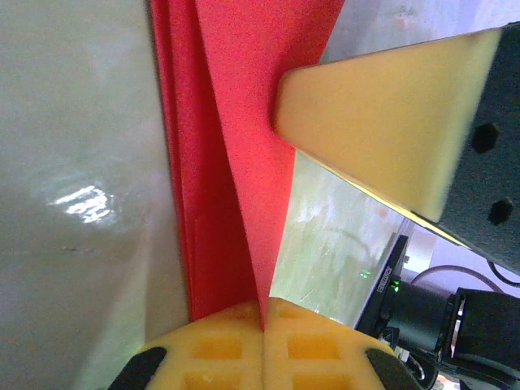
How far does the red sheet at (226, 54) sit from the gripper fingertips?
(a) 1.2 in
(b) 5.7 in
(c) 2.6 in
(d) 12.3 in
c
